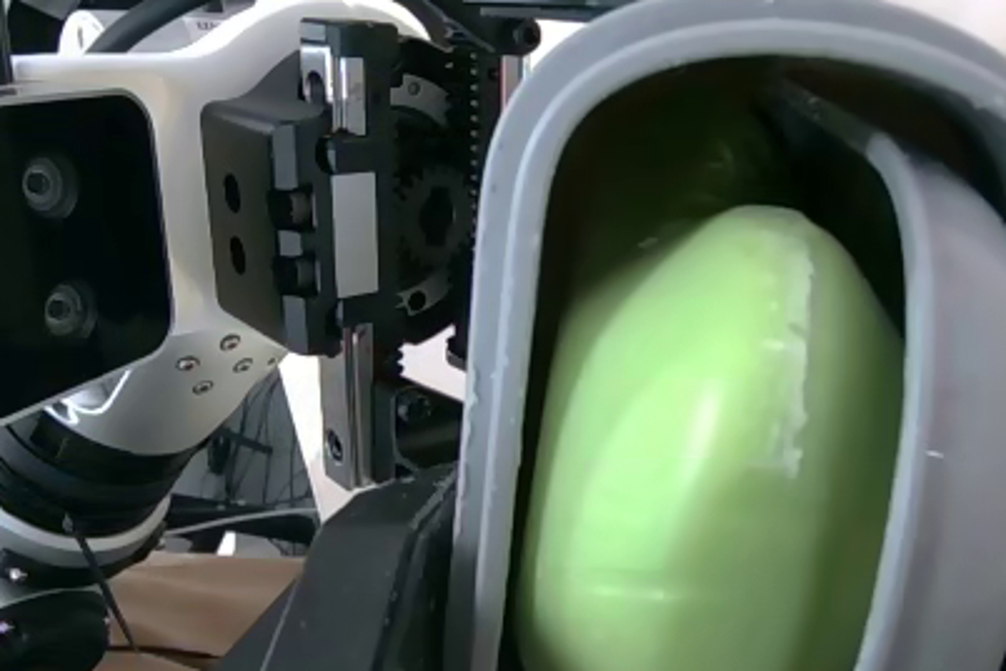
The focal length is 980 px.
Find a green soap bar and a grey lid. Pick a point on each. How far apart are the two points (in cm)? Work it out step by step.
Green soap bar: at (719, 431), depth ~ 6.0 cm
Grey lid: at (969, 474), depth ~ 5.9 cm
Offset across the image ~ 1.5 cm
Depth offset = 6.0 - 5.9 = 0.1 cm
Distance = sqrt(offset across the image**2 + depth offset**2) = sqrt(1.5**2 + 0.1**2) = 1.5 cm
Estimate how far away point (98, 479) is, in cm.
26.3
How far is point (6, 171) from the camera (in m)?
0.12
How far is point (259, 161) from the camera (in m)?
0.14
